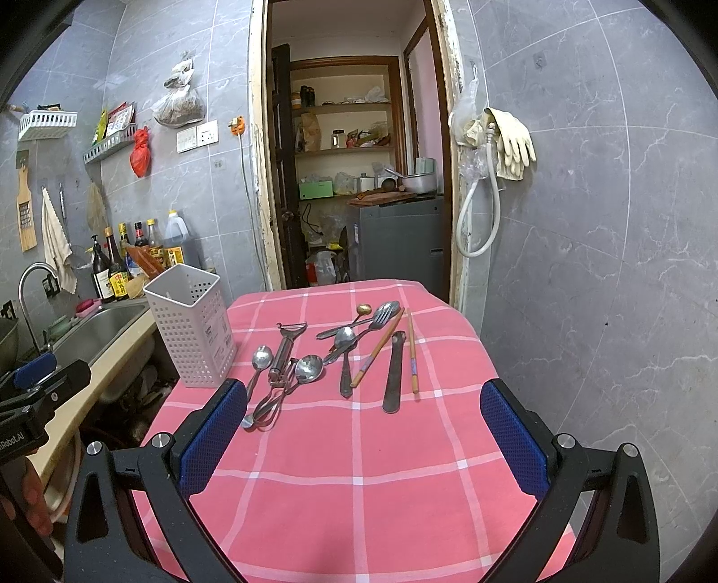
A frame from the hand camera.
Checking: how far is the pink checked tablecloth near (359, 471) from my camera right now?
The range from the camera to the pink checked tablecloth near (359, 471) is 9.1 in.
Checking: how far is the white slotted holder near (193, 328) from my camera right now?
The range from the camera to the white slotted holder near (193, 328) is 12.4 in.
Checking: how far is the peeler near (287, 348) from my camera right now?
The range from the camera to the peeler near (287, 348) is 17.3 in.
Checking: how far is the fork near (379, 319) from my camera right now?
The range from the camera to the fork near (379, 319) is 19.9 in.
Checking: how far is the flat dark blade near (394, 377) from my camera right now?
The range from the camera to the flat dark blade near (394, 377) is 13.9 in.
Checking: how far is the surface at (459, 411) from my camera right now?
The range from the camera to the surface at (459, 411) is 11.4 in.
